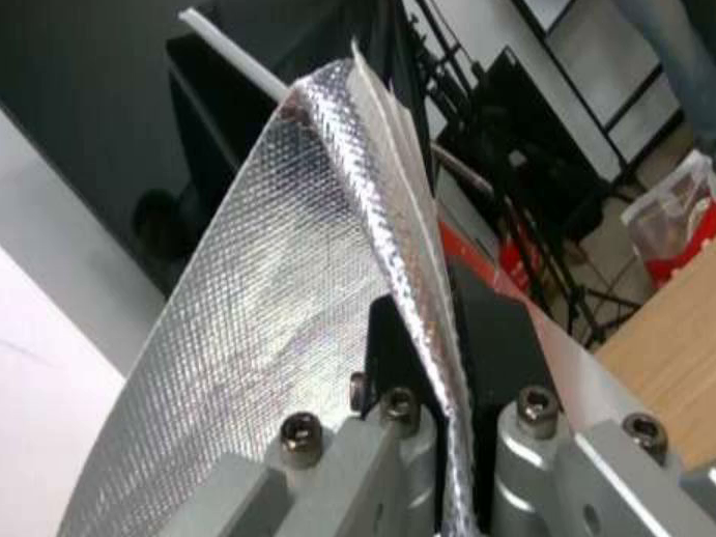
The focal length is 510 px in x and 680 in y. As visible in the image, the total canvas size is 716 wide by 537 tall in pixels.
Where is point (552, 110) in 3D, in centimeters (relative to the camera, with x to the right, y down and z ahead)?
(93.8, -56.9, 234.5)

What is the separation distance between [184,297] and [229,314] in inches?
0.57

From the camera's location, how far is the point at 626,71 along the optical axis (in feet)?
7.56

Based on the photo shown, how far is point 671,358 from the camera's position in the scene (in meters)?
0.55

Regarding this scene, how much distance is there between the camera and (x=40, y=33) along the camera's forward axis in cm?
83.4

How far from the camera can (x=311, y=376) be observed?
17.2cm

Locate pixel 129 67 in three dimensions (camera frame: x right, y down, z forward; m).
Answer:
(-0.423, -0.279, 0.960)

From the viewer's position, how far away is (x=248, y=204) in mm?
165

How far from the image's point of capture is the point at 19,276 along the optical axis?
2.660 feet

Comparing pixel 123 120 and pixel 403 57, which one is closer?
pixel 123 120

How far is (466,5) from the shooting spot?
7.746ft

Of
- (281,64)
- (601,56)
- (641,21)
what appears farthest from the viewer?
(601,56)

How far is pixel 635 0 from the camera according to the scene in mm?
1652

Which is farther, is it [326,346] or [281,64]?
[281,64]

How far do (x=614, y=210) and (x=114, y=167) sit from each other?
2257mm

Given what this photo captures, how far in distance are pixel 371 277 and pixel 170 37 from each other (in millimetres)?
1088

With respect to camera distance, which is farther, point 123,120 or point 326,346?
point 123,120

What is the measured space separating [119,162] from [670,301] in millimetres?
824

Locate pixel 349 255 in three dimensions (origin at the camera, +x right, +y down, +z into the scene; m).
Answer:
(-0.003, -0.003, 0.168)

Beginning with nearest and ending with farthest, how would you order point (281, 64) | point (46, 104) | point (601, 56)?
point (46, 104) < point (281, 64) < point (601, 56)

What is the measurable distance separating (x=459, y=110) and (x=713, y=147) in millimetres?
940

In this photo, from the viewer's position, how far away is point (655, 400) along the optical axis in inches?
21.10

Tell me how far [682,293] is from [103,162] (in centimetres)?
83.5
